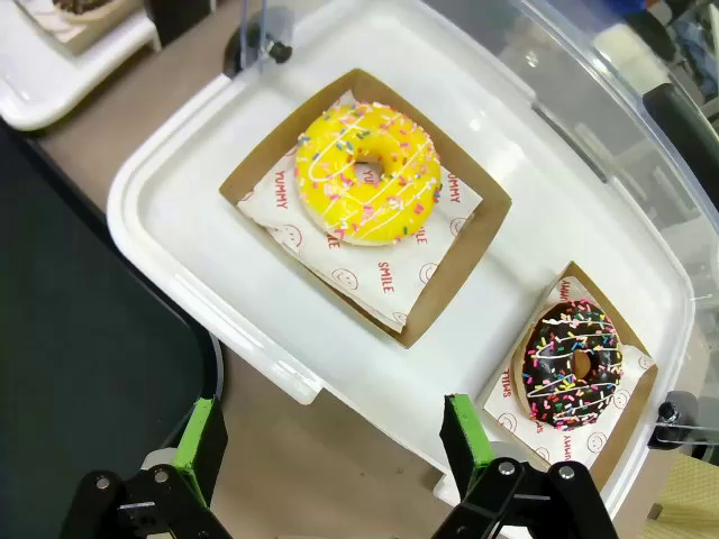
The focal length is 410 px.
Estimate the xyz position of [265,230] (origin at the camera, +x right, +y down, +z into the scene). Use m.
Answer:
(-0.057, -0.029, 0.241)

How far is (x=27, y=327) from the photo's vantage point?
20.6 centimetres

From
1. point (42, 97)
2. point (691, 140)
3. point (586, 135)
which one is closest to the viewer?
point (691, 140)

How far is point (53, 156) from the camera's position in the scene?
22.7 cm

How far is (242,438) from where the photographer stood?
0.756 ft

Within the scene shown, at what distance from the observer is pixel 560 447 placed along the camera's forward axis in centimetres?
26.5

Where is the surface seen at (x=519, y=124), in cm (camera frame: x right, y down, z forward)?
(13.8, -13.3, 31.6)

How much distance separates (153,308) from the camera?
23.0cm

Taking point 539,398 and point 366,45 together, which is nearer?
point 539,398

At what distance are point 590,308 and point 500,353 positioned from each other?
7.4 centimetres

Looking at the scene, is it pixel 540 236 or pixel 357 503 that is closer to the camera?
pixel 357 503

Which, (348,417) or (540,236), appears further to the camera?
(540,236)

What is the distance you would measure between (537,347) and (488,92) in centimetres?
21.7

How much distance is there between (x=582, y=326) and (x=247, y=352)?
21.8cm

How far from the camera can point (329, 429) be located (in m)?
0.244

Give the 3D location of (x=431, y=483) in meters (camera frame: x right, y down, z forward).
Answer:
(0.050, 0.142, 0.253)

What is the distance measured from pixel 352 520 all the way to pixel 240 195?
8.75 inches

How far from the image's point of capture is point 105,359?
217 millimetres

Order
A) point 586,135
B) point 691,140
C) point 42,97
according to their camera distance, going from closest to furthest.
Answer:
1. point 691,140
2. point 42,97
3. point 586,135

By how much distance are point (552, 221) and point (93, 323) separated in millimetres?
348

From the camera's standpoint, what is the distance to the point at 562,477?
0.275ft

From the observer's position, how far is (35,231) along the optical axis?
21.6 cm

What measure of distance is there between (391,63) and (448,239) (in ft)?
0.503
